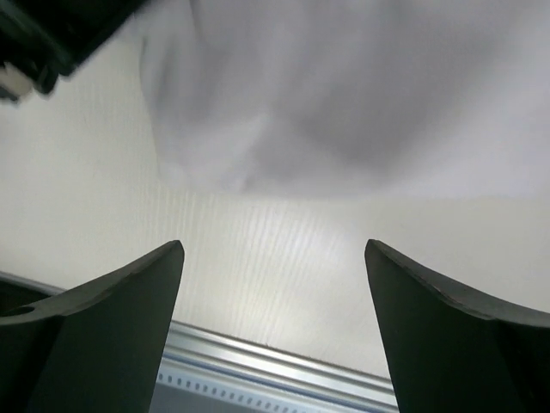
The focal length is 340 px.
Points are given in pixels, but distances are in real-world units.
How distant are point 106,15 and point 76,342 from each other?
11.1 centimetres

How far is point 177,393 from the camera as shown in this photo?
41.4 cm

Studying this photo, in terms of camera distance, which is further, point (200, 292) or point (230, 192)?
point (200, 292)

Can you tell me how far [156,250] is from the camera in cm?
13.2

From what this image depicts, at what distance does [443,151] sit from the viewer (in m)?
0.197

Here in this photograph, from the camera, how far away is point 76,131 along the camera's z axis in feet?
0.731

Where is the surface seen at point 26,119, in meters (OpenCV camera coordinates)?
(-0.168, -0.062, 0.223)

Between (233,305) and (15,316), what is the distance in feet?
0.792

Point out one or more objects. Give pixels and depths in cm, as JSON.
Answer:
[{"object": "rail", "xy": [284, 370], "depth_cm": 35.2}, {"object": "white t-shirt", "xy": [344, 86], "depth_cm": 18.4}]

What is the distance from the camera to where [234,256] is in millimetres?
268

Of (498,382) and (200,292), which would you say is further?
(200,292)

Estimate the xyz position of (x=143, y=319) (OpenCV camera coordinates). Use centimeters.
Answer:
(-4.3, 3.5, 10.8)

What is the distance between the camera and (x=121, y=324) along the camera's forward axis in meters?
0.093

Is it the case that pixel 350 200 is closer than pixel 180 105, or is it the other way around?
pixel 180 105

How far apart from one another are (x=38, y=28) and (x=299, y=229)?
0.180m

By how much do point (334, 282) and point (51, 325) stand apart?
0.742 ft

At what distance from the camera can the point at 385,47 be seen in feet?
0.559

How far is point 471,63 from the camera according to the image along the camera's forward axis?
16.9 centimetres
